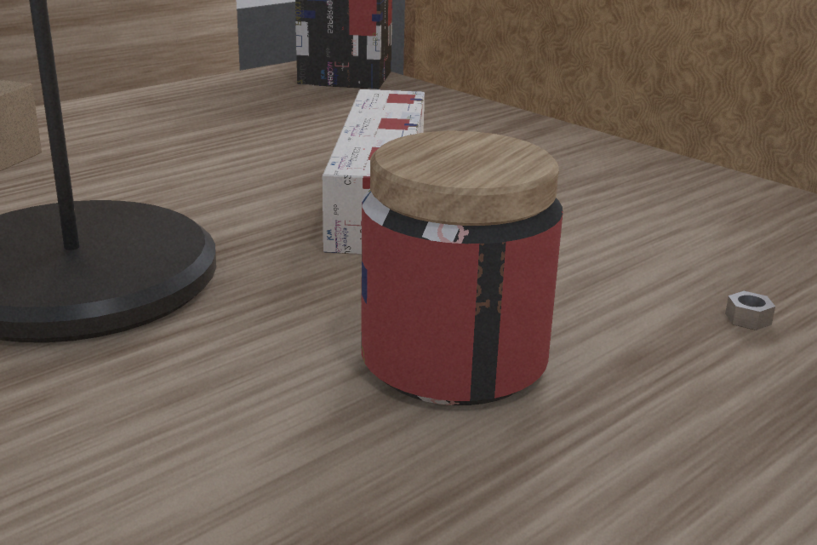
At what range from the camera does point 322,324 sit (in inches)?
18.23

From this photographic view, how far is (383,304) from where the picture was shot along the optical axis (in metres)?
0.392

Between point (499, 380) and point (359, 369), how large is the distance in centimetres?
6.6

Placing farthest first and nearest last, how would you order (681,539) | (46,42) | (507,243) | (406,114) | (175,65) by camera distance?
(175,65)
(406,114)
(46,42)
(507,243)
(681,539)

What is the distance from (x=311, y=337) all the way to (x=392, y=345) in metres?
0.068

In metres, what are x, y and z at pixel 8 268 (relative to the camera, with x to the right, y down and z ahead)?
(-0.191, -0.002, 0.468)

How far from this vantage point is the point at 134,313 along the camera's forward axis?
1.464 ft

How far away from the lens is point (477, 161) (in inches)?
15.32

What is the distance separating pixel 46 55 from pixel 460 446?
25.8 centimetres

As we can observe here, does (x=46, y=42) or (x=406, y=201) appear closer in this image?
(x=406, y=201)

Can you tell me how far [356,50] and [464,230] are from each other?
1.679 feet

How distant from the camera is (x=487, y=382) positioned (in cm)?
39.2

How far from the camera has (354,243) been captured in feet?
1.749

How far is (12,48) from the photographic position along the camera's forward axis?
3.073 feet

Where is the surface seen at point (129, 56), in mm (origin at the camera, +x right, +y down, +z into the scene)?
(-292, -226, 1023)

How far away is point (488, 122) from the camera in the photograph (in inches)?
30.43

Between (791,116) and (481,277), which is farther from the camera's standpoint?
(791,116)

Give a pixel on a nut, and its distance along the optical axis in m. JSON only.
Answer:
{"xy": [750, 310], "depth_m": 0.465}
